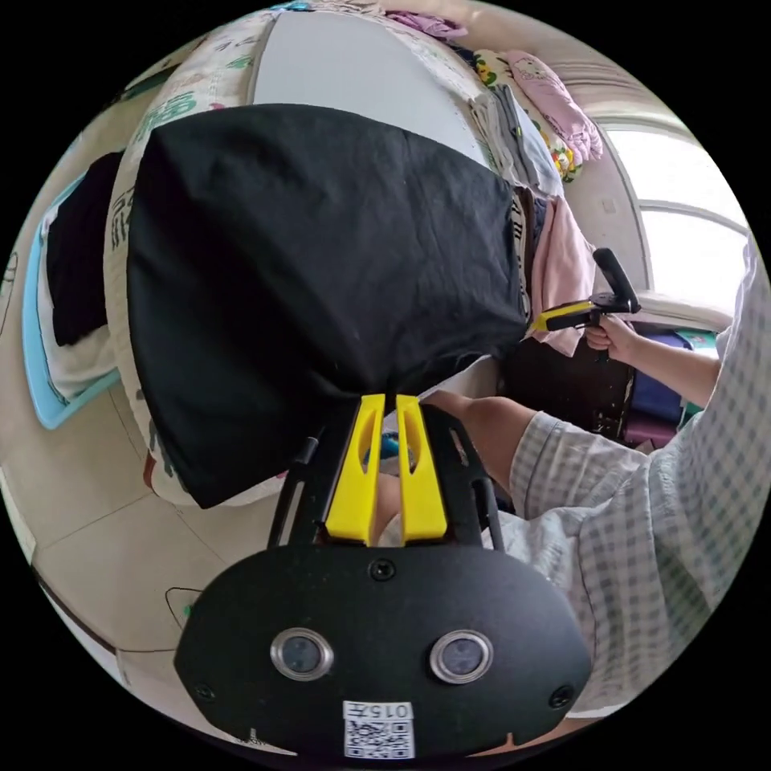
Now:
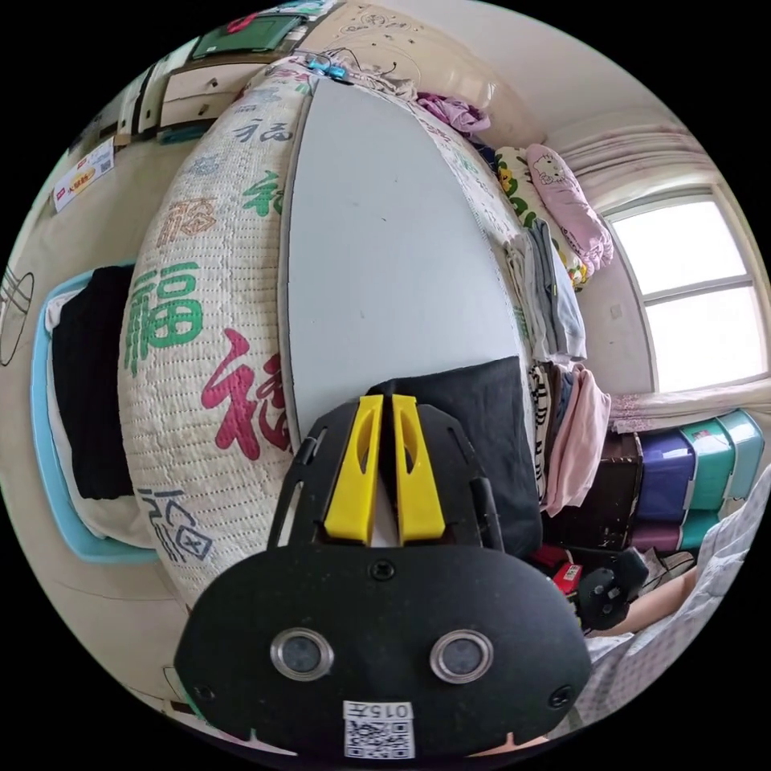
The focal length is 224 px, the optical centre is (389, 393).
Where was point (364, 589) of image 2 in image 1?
on the gripper
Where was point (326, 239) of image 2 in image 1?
out of view
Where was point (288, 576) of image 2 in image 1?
on the gripper
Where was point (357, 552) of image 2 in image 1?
on the gripper
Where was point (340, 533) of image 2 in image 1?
on the gripper
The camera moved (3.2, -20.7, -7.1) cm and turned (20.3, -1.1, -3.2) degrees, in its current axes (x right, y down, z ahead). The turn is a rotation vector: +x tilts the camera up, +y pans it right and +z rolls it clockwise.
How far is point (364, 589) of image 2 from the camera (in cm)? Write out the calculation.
Match in image 1: it moves with the camera, so can't triangulate
Depth ≈ 4.1 cm
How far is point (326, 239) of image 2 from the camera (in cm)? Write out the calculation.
Match in image 1: out of view, so can't triangulate
Depth ≈ 20.8 cm
